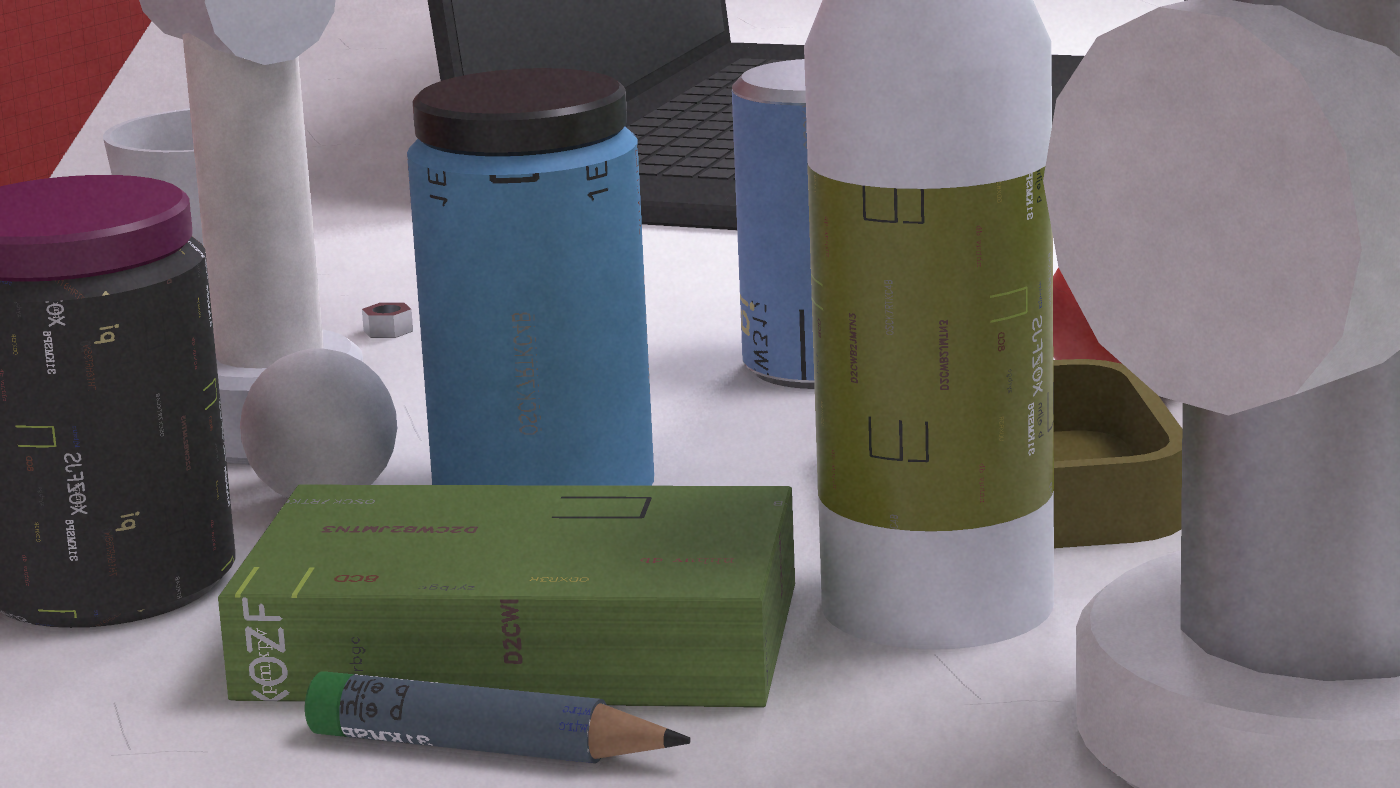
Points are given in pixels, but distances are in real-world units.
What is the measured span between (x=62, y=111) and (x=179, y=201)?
3474 millimetres

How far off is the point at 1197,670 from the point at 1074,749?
0.175 ft

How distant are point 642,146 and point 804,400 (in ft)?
1.270

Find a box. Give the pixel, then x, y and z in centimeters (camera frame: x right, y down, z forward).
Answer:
[518, 591], at (-5.5, 6.0, 89.5)

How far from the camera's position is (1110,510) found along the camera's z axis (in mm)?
1003

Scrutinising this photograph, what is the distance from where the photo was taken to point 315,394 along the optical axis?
1.047 meters

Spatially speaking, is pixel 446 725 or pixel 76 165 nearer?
pixel 446 725

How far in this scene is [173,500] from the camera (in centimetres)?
97.0

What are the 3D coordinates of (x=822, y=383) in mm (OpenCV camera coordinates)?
(39, -3, 927)

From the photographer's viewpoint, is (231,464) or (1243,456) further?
(231,464)

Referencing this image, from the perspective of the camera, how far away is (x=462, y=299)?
1.014 meters

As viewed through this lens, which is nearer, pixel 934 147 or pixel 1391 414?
pixel 1391 414

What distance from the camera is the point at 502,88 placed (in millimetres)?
1029

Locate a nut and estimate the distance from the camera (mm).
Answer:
[387, 320], 1266 mm

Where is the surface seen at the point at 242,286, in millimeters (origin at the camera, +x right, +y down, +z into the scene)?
(-173, -41, 1111)

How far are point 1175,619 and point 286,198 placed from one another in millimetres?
410

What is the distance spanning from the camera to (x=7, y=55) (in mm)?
4232

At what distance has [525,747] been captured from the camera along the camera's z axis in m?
0.859

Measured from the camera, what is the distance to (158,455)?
0.962m
